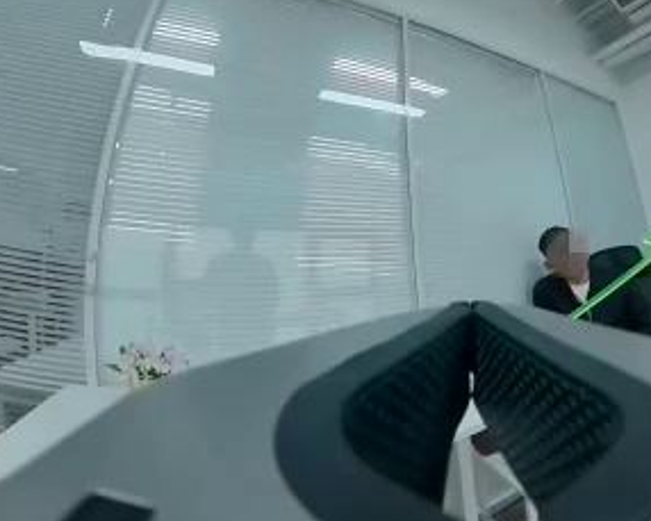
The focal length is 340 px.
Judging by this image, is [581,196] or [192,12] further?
[581,196]

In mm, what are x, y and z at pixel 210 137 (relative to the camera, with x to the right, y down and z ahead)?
(-398, -379, 1149)

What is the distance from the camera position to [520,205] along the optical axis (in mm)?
1497

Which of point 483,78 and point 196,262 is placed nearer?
point 196,262

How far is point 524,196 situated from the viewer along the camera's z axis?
59.46 inches

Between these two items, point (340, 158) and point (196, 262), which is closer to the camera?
point (196, 262)

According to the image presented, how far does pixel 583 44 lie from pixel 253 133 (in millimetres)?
2600

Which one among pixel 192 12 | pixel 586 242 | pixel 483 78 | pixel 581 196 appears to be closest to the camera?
pixel 192 12

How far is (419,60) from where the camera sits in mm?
1369

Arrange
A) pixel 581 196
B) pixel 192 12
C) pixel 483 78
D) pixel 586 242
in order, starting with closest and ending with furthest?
1. pixel 192 12
2. pixel 586 242
3. pixel 483 78
4. pixel 581 196

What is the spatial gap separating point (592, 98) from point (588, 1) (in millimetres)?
1049

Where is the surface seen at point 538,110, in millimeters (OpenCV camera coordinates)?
(1196, -818, 1577)

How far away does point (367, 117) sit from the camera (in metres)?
1.303

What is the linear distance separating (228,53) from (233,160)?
403 mm

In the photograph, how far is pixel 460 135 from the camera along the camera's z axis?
1415mm

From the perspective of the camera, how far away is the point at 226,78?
115.9 centimetres

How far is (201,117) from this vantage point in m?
1.141

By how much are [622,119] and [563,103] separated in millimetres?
874

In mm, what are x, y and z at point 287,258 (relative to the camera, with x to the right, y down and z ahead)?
(-122, -6, 1220)

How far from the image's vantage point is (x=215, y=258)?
116.0cm

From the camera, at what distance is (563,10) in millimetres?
1743

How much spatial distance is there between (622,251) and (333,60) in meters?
1.501

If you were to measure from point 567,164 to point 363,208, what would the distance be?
1341 millimetres
